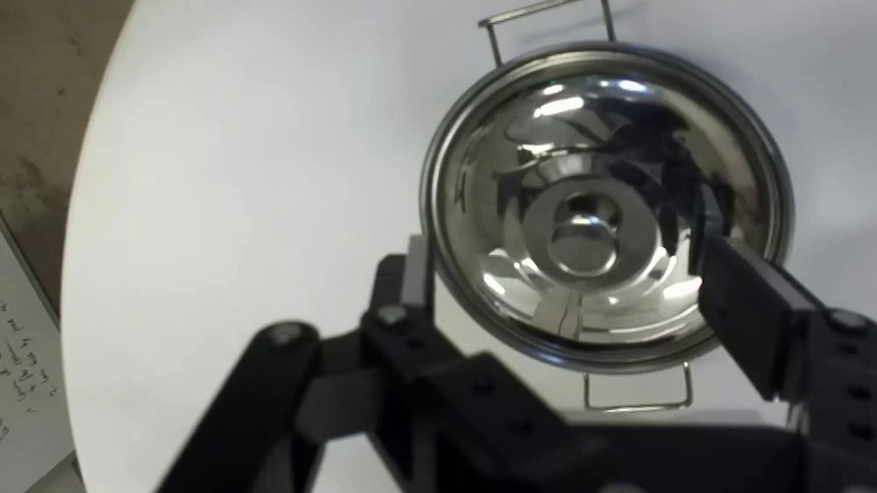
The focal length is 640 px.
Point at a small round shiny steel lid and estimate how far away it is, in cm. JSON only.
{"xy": [556, 225], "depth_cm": 19.0}
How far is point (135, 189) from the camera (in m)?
0.284
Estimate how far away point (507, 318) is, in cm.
20.9
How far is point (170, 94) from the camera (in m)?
0.258
